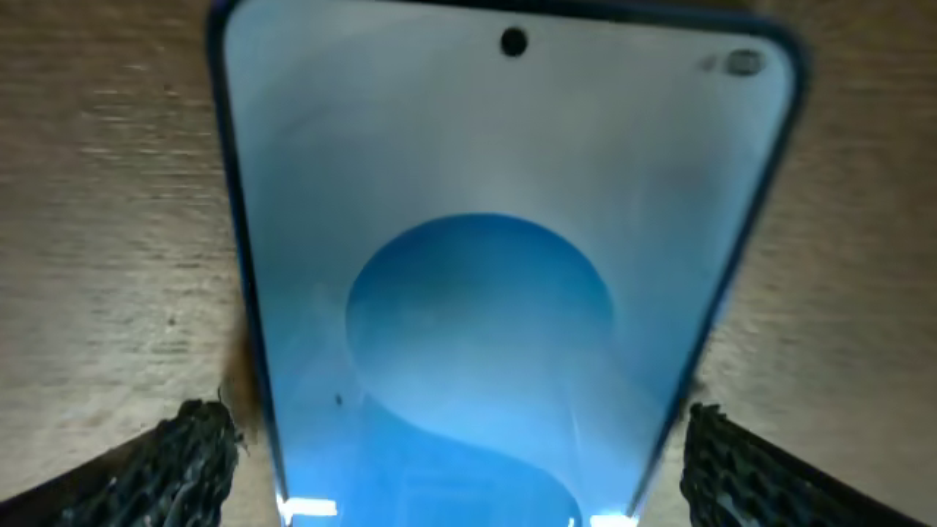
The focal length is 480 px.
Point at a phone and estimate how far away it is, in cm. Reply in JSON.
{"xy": [502, 158], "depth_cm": 6.9}
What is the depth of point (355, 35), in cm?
6.2
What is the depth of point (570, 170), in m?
0.070
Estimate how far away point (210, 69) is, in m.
0.067
